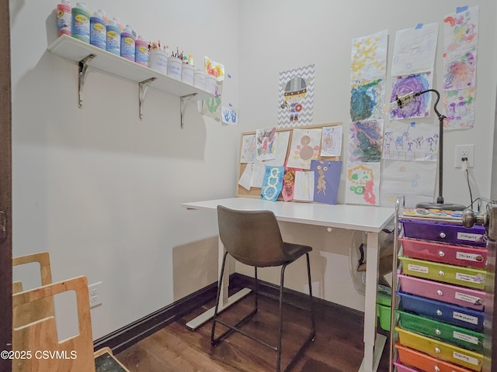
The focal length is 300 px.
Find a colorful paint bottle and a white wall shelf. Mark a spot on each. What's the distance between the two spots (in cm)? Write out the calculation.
Colorful paint bottle: pixel (98, 30), depth ≈ 137.8 cm
White wall shelf: pixel (123, 70), depth ≈ 155.4 cm
Difference across the image ≈ 12.5 cm
Depth difference = 155.4 − 137.8 = 17.6 cm
Distance = √(difference across the image² + depth difference²) = √(12.5² + 17.6²) = 21.6 cm
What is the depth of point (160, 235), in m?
1.874
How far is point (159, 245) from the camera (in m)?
1.870
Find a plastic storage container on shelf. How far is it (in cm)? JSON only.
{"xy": [443, 292], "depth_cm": 116.8}
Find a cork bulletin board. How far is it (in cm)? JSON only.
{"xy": [290, 153], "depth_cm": 214.6}
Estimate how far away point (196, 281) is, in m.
2.122
